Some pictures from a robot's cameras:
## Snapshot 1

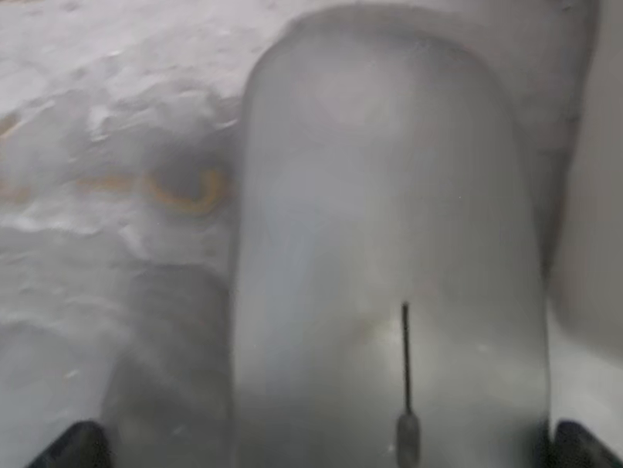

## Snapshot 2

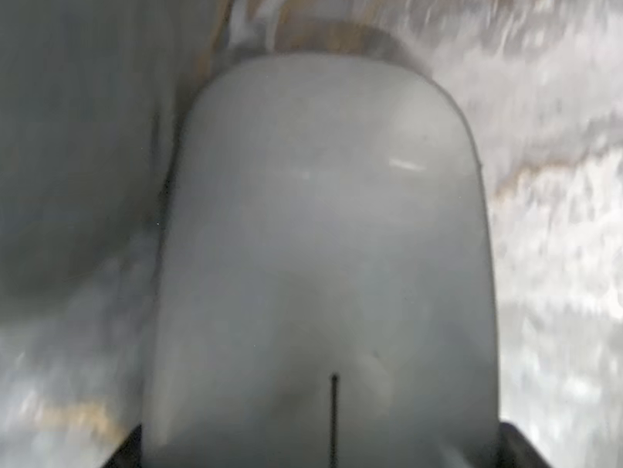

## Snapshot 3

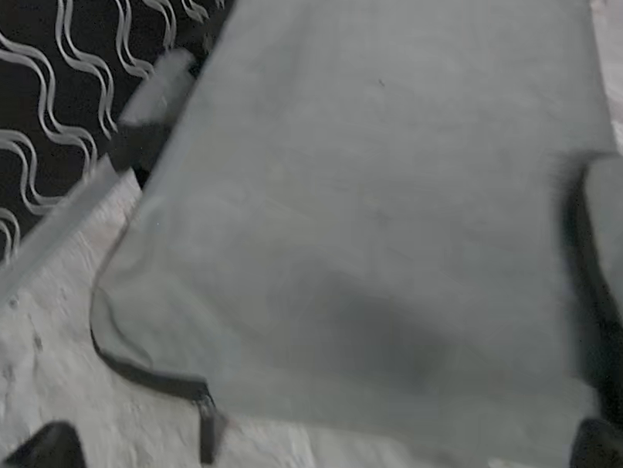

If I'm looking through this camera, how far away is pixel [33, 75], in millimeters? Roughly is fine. 373
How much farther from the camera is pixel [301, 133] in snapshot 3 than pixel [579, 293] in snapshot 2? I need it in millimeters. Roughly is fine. 217
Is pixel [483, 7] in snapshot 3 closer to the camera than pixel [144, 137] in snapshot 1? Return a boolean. false
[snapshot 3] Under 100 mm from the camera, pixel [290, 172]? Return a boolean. false
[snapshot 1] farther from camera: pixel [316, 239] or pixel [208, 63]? pixel [208, 63]
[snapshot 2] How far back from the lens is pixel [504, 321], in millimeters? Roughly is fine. 117
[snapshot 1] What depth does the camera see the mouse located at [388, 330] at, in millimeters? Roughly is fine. 87
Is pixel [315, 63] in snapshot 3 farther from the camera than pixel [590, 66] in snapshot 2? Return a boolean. true
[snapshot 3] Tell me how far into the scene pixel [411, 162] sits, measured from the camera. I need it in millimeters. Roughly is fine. 311
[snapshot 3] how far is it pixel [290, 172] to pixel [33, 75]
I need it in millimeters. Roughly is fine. 206
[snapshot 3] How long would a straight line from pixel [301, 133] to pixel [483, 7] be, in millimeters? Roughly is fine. 182
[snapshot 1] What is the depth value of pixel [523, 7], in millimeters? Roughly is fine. 118
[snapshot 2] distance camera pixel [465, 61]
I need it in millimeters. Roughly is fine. 104
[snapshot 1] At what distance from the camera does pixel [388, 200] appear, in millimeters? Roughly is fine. 89
